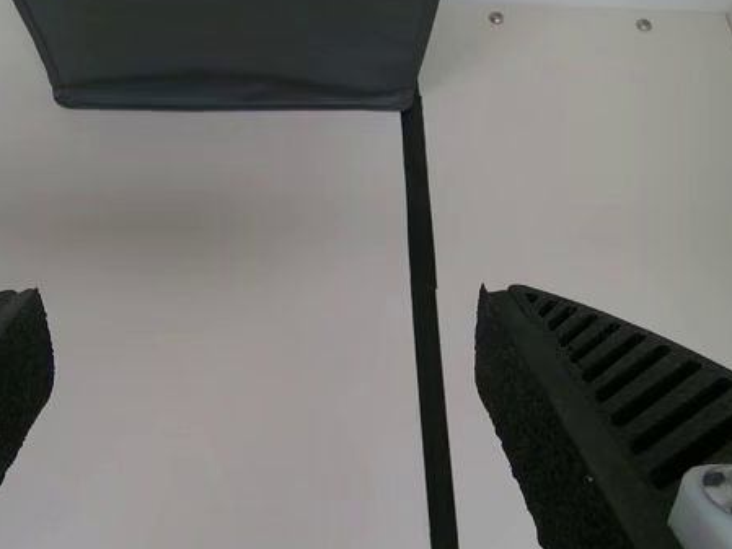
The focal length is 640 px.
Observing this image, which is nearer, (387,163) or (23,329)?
(23,329)

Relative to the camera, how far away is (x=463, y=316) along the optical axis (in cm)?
47.1

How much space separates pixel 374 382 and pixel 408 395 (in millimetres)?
25

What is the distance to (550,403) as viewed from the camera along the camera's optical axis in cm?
8.6

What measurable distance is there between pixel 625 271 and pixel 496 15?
0.880 ft

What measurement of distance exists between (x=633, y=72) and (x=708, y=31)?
102 mm

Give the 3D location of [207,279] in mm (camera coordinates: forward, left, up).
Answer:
(457, 115, -4)

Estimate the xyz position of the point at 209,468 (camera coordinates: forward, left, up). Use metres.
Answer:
(0.404, 0.100, -0.124)

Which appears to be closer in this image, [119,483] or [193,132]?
[119,483]

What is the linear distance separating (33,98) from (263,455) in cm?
34.7

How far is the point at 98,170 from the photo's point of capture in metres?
0.48

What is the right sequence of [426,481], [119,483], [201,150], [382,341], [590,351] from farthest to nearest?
[201,150] → [382,341] → [426,481] → [119,483] → [590,351]

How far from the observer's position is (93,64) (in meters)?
0.47

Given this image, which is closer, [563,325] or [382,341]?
[563,325]

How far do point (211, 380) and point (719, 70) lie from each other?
0.53 meters

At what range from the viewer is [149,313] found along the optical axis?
0.44m

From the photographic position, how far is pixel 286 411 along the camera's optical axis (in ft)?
1.40

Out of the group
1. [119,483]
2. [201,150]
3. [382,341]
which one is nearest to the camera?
[119,483]

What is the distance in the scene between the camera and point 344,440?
423 millimetres

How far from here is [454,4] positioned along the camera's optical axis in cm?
60.2

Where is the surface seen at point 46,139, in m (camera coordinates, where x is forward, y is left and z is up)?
(0.489, 0.256, 0.108)

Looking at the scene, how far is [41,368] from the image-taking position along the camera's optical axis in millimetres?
107

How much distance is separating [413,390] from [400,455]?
45 millimetres
